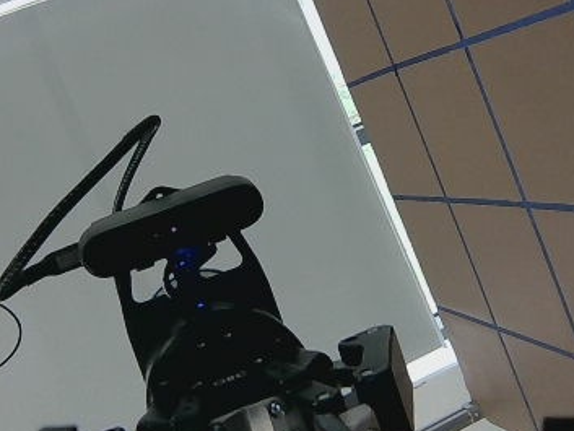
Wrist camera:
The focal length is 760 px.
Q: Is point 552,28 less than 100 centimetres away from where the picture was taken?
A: Yes.
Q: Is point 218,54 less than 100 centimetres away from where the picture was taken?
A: No.
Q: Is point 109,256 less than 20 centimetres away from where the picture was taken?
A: No.
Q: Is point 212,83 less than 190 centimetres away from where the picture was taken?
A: No.
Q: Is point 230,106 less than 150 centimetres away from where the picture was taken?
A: No.
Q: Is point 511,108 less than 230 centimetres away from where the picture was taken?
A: Yes.
